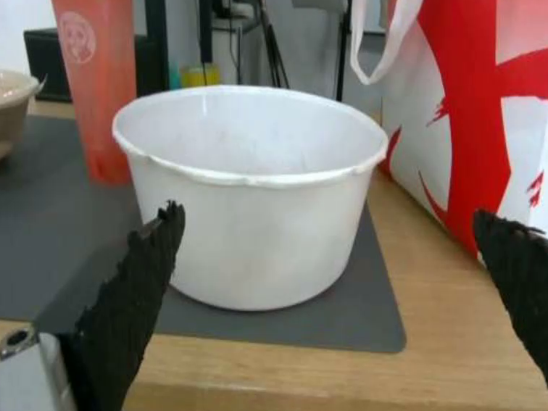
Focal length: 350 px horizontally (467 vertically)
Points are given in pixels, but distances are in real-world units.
How far is it from point x=330, y=61 over to point x=127, y=138? Answer in a sentence.

In the real scene, point x=330, y=61 and point x=127, y=138 are separated by 268.7 cm, point to point.

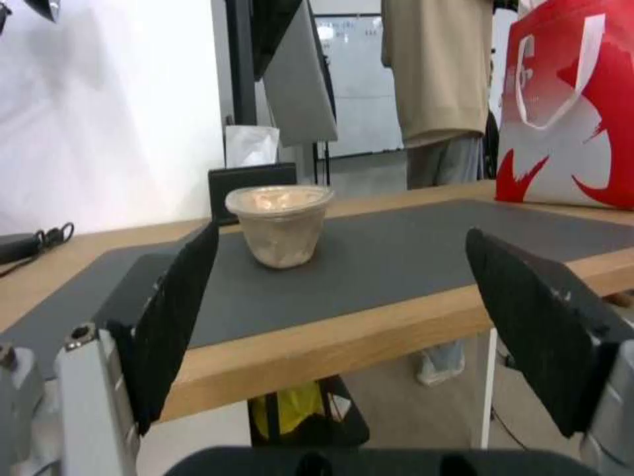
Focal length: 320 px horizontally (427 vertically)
How far is it from point x=170, y=176 over to point x=367, y=76? Answer in a sentence.

In the real scene, point x=170, y=176 and point x=367, y=76 are separated by 245.9 cm, point to point.

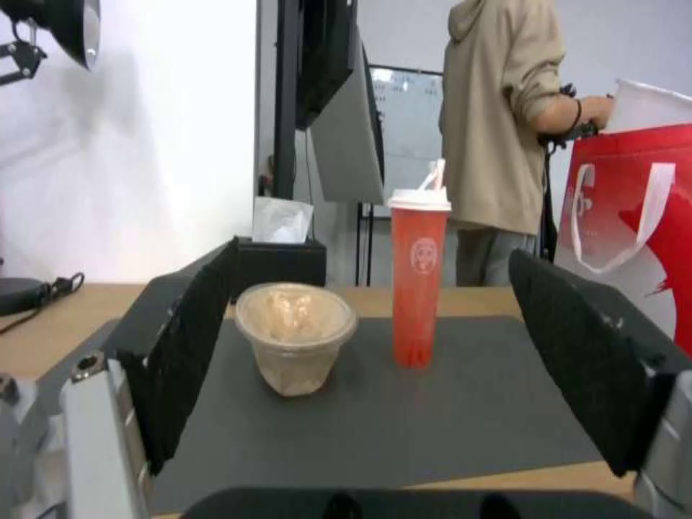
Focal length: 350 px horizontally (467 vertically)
How far is it from point x=258, y=392 over to point x=131, y=137? Answer in a sentence.

In the real scene, point x=258, y=392 and point x=131, y=137 are separated by 62.1 cm, point to point.

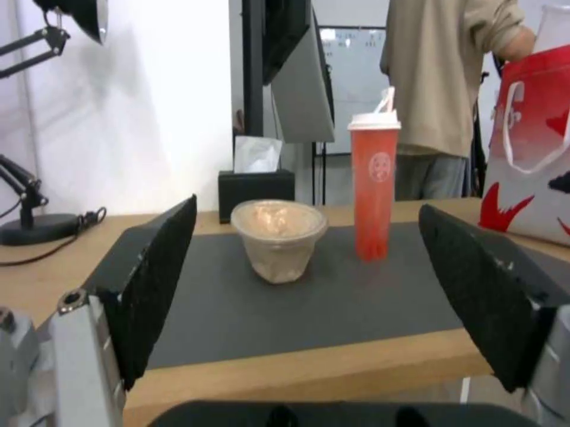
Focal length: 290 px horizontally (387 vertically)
How far is it from point x=203, y=258 over to point x=350, y=35? Answer in a sentence.

In the real scene, point x=203, y=258 and point x=350, y=35 are separated by 275.2 cm, point to point.

